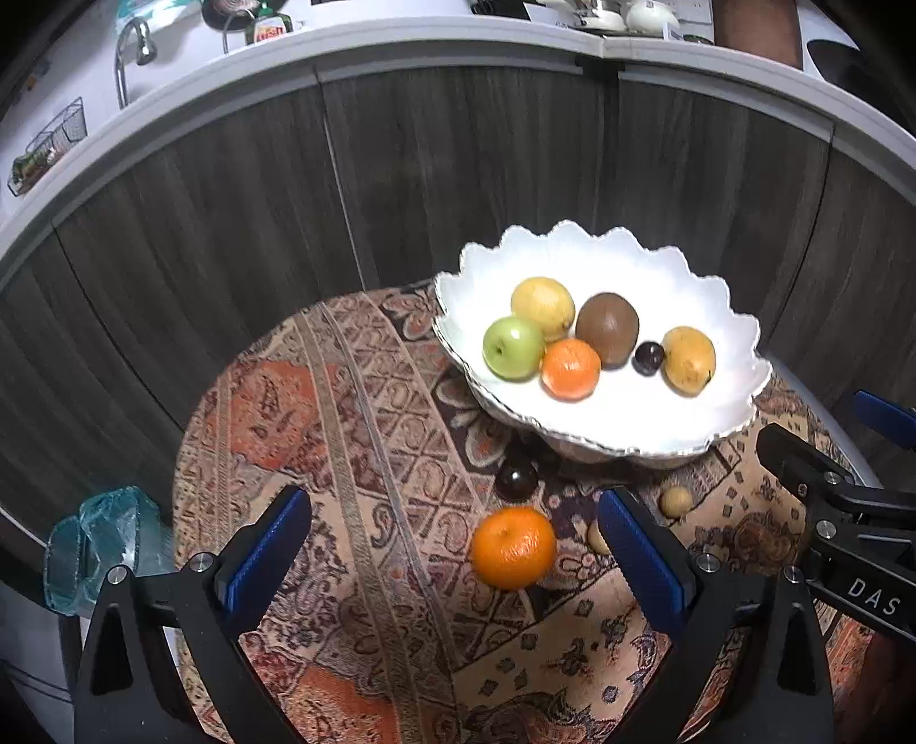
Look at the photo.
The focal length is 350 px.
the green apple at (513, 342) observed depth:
0.253 m
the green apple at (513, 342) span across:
0.046 m
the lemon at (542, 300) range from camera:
0.273 m
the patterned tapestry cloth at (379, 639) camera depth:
0.160 m
